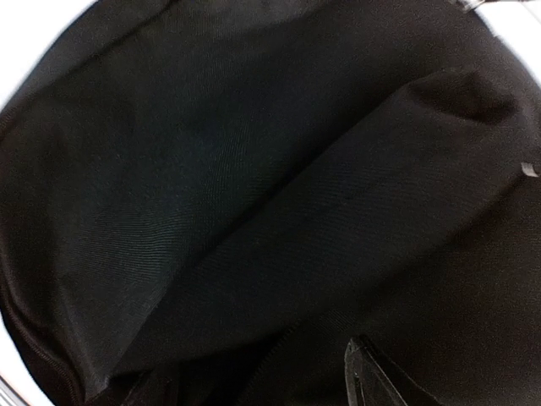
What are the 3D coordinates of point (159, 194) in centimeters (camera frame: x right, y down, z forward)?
(-5.1, -0.5, 13.5)

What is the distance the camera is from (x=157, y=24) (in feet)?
0.47

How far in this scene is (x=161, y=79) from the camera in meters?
0.14

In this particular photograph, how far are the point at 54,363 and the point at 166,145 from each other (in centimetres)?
13.9

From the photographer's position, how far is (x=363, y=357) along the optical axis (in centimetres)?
8.0

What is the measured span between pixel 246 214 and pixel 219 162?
1.10 inches

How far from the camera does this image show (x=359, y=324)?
13.0 centimetres

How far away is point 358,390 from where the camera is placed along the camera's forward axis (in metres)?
0.08

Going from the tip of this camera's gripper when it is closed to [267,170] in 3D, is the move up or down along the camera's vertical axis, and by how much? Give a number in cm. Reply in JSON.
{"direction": "up", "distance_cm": 6.7}

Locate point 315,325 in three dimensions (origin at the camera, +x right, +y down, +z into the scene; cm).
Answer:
(2.4, 5.8, 12.9)

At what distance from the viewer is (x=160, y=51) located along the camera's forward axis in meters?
0.14

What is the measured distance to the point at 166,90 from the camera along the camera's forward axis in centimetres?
14.1

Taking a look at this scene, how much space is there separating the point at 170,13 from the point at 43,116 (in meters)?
0.10

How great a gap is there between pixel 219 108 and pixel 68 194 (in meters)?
0.10

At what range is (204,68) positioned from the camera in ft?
0.47

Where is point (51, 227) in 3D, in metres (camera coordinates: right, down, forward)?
(-0.119, 0.013, 0.133)

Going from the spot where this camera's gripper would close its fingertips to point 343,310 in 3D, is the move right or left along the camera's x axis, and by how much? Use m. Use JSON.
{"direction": "right", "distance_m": 0.036}

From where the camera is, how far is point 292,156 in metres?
0.14

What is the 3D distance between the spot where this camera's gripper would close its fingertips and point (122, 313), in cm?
7.8

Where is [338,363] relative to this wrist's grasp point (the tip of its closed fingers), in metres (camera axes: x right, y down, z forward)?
(0.033, 0.025, 0.029)

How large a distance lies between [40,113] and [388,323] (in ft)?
0.77

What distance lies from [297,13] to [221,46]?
0.164ft
